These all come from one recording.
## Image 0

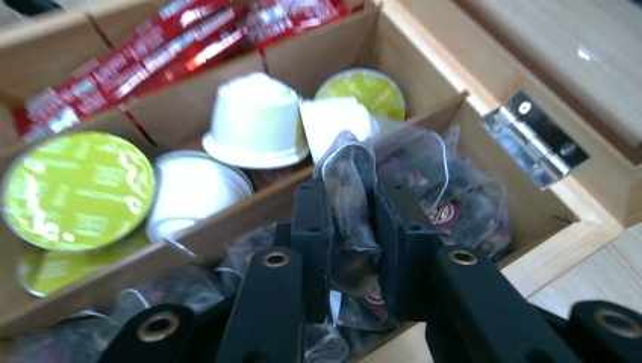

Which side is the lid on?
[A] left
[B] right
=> B
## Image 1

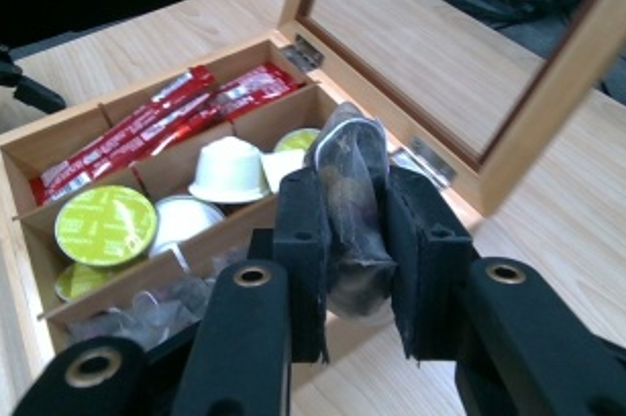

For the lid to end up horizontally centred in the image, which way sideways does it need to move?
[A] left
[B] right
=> B
